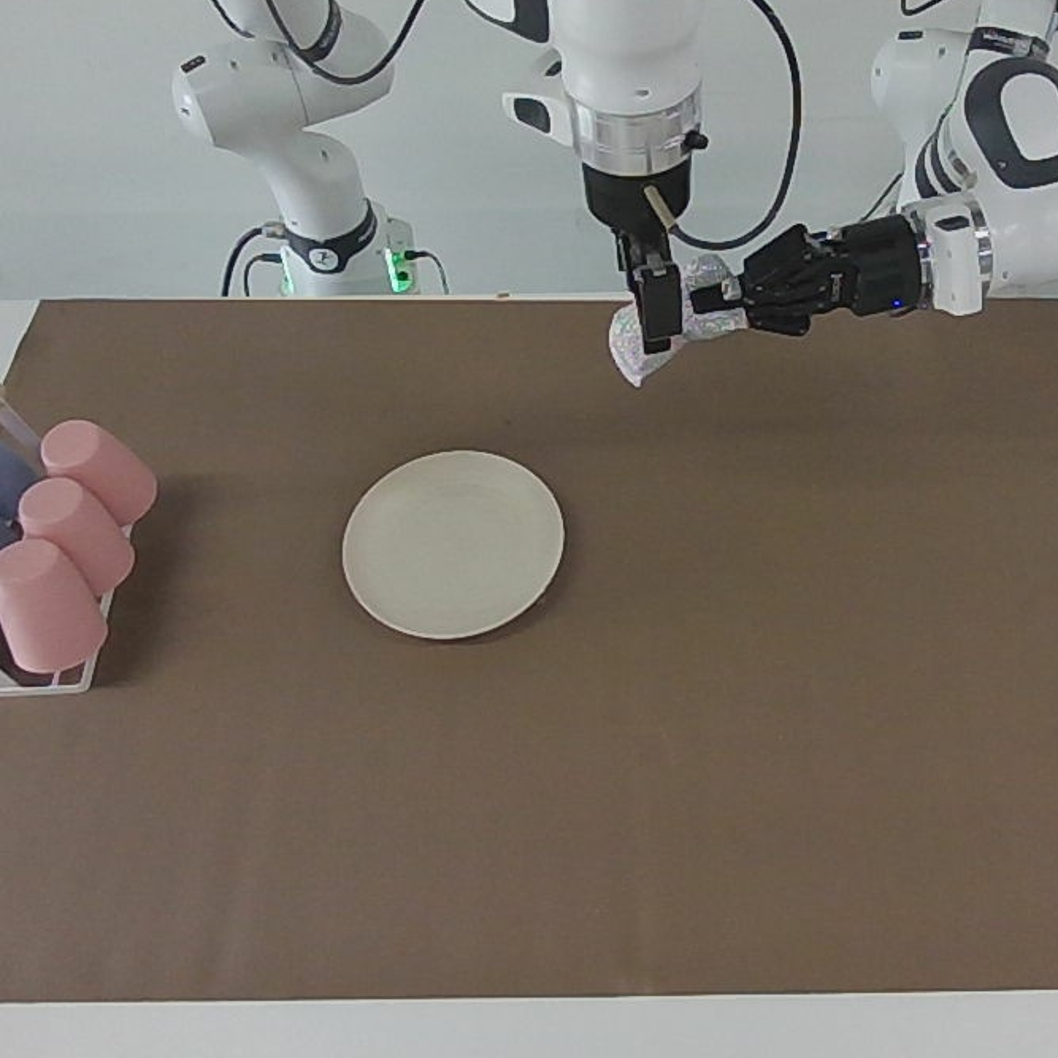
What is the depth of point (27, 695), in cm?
92.0
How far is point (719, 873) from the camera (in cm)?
84.2
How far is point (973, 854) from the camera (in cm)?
85.5
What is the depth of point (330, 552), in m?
1.011
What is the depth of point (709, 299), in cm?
77.5
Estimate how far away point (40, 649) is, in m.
0.850
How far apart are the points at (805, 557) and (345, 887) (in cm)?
54.1
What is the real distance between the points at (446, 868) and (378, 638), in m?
0.237
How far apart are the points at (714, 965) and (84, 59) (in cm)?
168.5
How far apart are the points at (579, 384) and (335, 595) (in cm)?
37.7
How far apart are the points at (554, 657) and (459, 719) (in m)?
0.108
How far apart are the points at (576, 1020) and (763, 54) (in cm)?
148.4
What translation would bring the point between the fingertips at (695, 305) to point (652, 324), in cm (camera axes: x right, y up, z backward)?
-3.7, -3.2, 9.8
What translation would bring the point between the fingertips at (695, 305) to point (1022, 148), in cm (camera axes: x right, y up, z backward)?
24.3, 10.8, 5.7
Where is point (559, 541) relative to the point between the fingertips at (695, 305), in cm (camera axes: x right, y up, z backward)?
-12.8, -20.5, -22.0
